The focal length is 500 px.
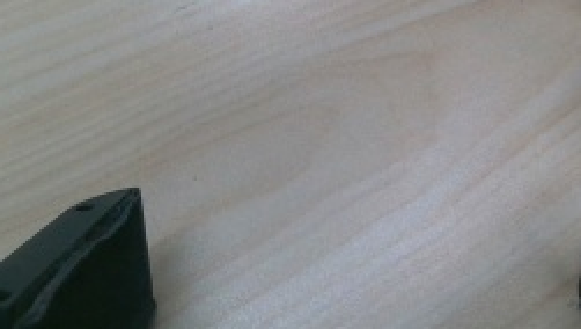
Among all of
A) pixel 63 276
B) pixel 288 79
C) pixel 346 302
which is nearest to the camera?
pixel 63 276

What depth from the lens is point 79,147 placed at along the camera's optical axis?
0.123 m

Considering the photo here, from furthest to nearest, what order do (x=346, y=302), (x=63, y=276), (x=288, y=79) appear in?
(x=288, y=79) → (x=346, y=302) → (x=63, y=276)

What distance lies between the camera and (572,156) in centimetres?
11.4

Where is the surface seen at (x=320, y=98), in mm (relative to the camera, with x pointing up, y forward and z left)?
(16, 126, -8)

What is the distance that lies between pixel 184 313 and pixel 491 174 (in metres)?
0.074

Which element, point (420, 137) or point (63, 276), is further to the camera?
point (420, 137)

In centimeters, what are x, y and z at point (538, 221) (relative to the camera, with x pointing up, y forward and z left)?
(-1.2, 10.7, -5.4)

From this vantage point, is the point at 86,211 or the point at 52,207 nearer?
the point at 86,211

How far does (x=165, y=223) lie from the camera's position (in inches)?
4.39

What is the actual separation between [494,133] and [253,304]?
69mm

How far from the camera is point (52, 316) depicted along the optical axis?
6.3 centimetres

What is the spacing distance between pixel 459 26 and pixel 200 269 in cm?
9.3

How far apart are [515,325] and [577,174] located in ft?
0.130

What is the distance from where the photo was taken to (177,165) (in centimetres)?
11.9

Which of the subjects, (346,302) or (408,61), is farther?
(408,61)

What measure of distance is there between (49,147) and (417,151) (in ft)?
0.288

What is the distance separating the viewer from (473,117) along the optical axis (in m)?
0.121

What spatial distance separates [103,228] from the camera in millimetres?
78

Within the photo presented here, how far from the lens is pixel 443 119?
0.398ft

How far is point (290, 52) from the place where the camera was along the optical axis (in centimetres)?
13.4

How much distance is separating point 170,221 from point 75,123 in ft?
0.123

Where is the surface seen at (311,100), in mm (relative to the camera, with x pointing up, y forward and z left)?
(16, 126, -5)
